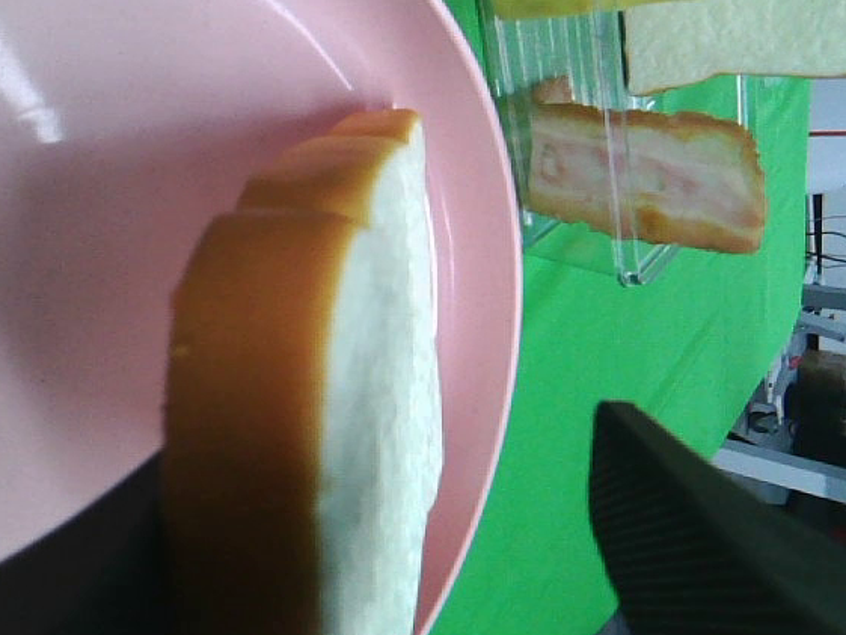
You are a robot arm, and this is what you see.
Query: Camera-to-bread near (x=807, y=8) range (metres)? Digits only.
Result: 0.284
Query: Tell me if the tool tip is pointed at the plate near (x=121, y=76) with no more than 0.05 metres of miss. (Y/N)
Result: N
Query: please estimate depth for the plate near (x=121, y=76)
Measure in metres. Digits only.
Result: 0.151
Query: What planar nudge makes the fingers point straight at the bread near (x=807, y=8) (metres)? Digits only. Count left and up as positive.
Result: [-0.151, 0.062]
